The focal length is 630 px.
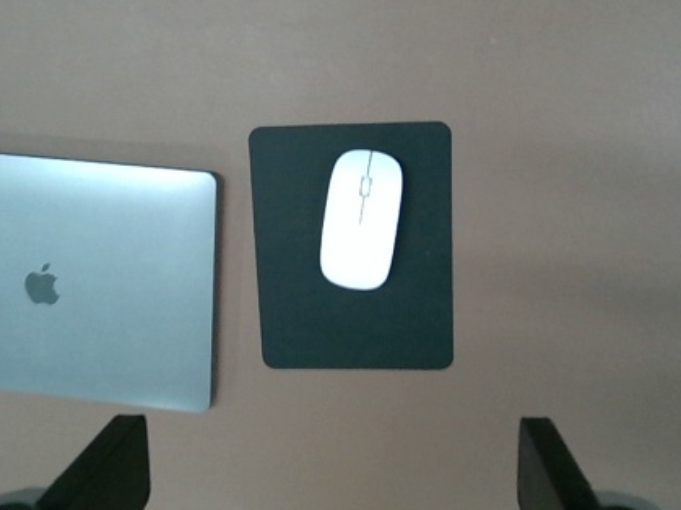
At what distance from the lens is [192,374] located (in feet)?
1.827

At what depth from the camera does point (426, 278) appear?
0.520 metres

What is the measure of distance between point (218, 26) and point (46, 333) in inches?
11.95

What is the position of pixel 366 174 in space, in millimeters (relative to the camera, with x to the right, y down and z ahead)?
(20, -63, 487)

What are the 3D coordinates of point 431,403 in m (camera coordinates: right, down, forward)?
(0.078, 0.127, 0.546)

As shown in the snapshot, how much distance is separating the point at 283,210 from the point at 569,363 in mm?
270

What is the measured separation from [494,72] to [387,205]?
13.3 cm

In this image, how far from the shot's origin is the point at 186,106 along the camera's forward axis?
51.1 centimetres

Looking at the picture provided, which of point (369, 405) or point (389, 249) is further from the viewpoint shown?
point (369, 405)

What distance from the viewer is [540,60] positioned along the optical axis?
47.0cm

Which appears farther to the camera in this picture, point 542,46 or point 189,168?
point 189,168

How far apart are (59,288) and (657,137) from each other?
50.8 cm

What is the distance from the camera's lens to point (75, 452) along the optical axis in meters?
0.596

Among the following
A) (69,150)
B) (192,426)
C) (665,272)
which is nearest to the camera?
(665,272)

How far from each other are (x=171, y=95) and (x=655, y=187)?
395 mm

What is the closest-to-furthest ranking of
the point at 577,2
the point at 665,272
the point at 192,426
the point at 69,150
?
the point at 577,2 < the point at 665,272 < the point at 69,150 < the point at 192,426

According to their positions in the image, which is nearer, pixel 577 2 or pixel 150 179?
pixel 577 2

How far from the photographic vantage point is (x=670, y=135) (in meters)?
0.472

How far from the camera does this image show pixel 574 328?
517 millimetres

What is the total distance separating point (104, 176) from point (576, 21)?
39.5cm

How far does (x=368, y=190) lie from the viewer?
19.22 inches

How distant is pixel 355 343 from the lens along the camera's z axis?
54.0 centimetres

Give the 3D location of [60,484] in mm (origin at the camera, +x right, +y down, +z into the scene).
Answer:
(-52, 43, 124)
